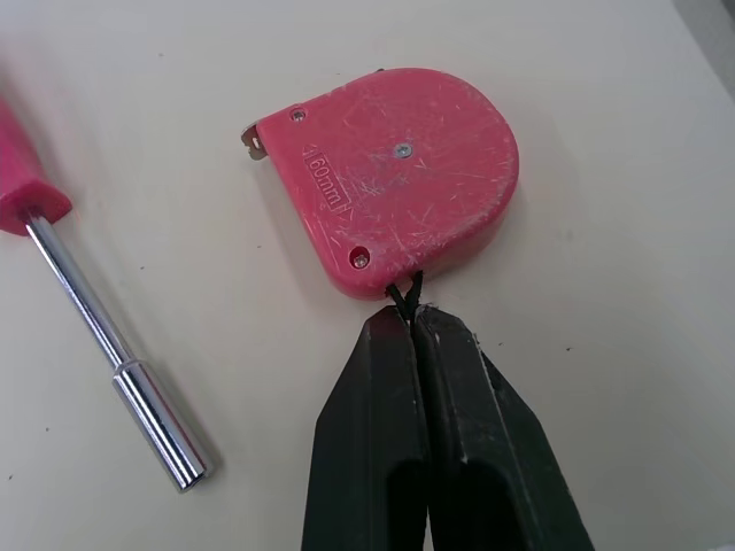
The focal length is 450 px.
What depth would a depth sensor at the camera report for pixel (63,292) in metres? 0.128 metres
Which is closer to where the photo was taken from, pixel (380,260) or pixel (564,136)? Pixel (380,260)
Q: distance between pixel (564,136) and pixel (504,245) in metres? 0.040 metres
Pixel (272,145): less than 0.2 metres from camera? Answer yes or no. Yes
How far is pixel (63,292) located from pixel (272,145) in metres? 0.076 metres
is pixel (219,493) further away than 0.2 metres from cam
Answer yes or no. No
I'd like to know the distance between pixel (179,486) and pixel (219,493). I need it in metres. 0.011 metres
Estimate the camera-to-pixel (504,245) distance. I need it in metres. 0.123 metres
